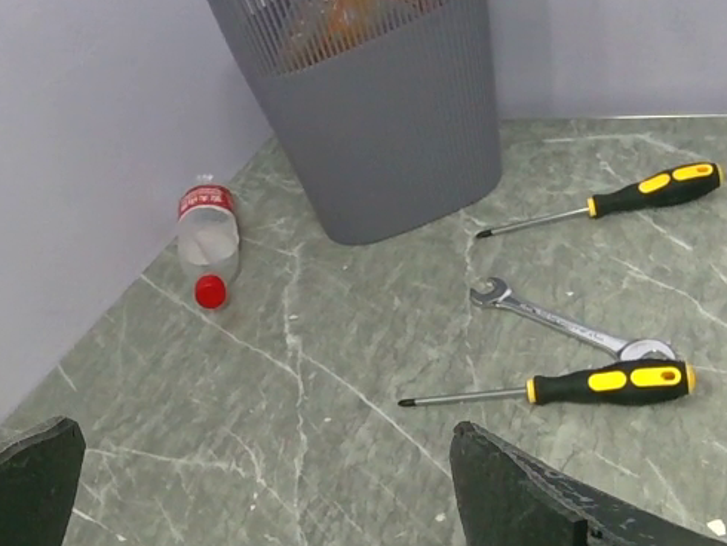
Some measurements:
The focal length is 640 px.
Prompt: With the gripper fingers opening to 4 in, is the bottle narrow enough to fit between them?
Response: yep

Prompt: answer left or right: which way must the red cap at 211,288 move to be horizontally centred in the image?
Response: right

